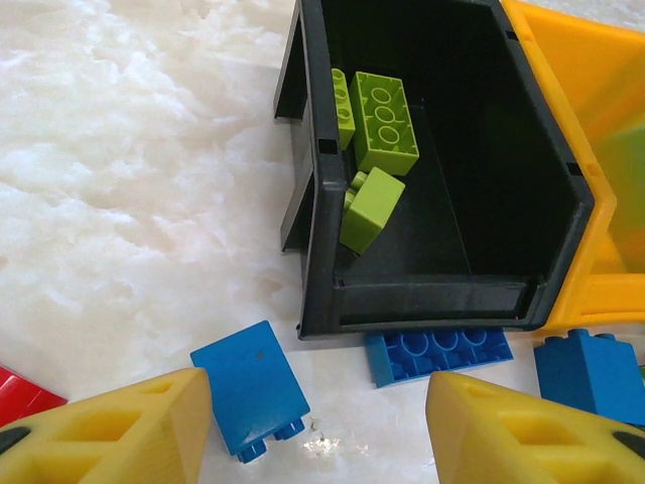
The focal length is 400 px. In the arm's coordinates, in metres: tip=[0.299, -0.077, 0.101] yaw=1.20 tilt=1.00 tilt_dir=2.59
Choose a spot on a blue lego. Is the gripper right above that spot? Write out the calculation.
Blue lego: at (258, 398)
Where the gripper would land: (275, 416)
Gap right in the image ≈ -0.007 m
Gap up in the image ≈ 0.006 m
Image right, in the arm's axes = (cos(yaw), sin(yaw)) = (cos(1.20), sin(1.20)) = (0.362, 0.932)
Image up, in the arm's axes = (-sin(yaw), cos(yaw)) = (-0.932, 0.362)
Move = gap right × image right + gap up × image up = -0.007 × (0.362, 0.932) + 0.006 × (-0.932, 0.362) = (-0.008, -0.004) m
Target = tip + move = (0.299, -0.077) + (-0.008, -0.004) = (0.291, -0.081) m
Length of the move = √((-0.008)² + (-0.004)²) = 0.009 m
Lined up (within 0.02 m)? 0.009 < 0.02, so yes
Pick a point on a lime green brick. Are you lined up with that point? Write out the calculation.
Lime green brick: at (373, 196)
Where the gripper would land: (275, 416)
Gap right in the image ≈ 0.041 m
Gap up in the image ≈ 0.101 m
Image right, in the arm's axes = (cos(yaw), sin(yaw)) = (cos(1.20), sin(1.20)) = (0.362, 0.932)
Image up, in the arm's axes = (-sin(yaw), cos(yaw)) = (-0.932, 0.362)
Move = gap right × image right + gap up × image up = 0.041 × (0.362, 0.932) + 0.101 × (-0.932, 0.362) = (-0.079, 0.075) m
Target = tip + move = (0.299, -0.077) + (-0.079, 0.075) = (0.220, -0.002) m
Length of the move = √((-0.079)² + 0.075²) = 0.109 m
Lined up (within 0.02 m)? 0.109 ≥ 0.02, so no
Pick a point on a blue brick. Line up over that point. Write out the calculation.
Blue brick: at (401, 357)
Where the gripper would land: (275, 416)
Gap right in the image ≈ 0.058 m
Gap up in the image ≈ 0.029 m
Image right, in the arm's axes = (cos(yaw), sin(yaw)) = (cos(1.20), sin(1.20)) = (0.362, 0.932)
Image up, in the arm's axes = (-sin(yaw), cos(yaw)) = (-0.932, 0.362)
Move = gap right × image right + gap up × image up = 0.058 × (0.362, 0.932) + 0.029 × (-0.932, 0.362) = (-0.006, 0.065) m
Target = tip + move = (0.299, -0.077) + (-0.006, 0.065) = (0.293, -0.012) m
Length of the move = √((-0.006)² + 0.065²) = 0.065 m
Lined up before the move (within 0.02 m)? 0.065 ≥ 0.02, so no
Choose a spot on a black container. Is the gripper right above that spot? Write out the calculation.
Black container: at (478, 242)
Where the gripper would land: (275, 416)
Gap right in the image ≈ 0.112 m
Gap up in the image ≈ 0.096 m
Image right, in the arm's axes = (cos(yaw), sin(yaw)) = (cos(1.20), sin(1.20)) = (0.362, 0.932)
Image up, in the arm's axes = (-sin(yaw), cos(yaw)) = (-0.932, 0.362)
Move = gap right × image right + gap up × image up = 0.112 × (0.362, 0.932) + 0.096 × (-0.932, 0.362) = (-0.049, 0.139) m
Target = tip + move = (0.299, -0.077) + (-0.049, 0.139) = (0.250, 0.062) m
Length of the move = √((-0.049)² + 0.139²) = 0.147 m
Lined up (within 0.02 m)? 0.147 ≥ 0.02, so no
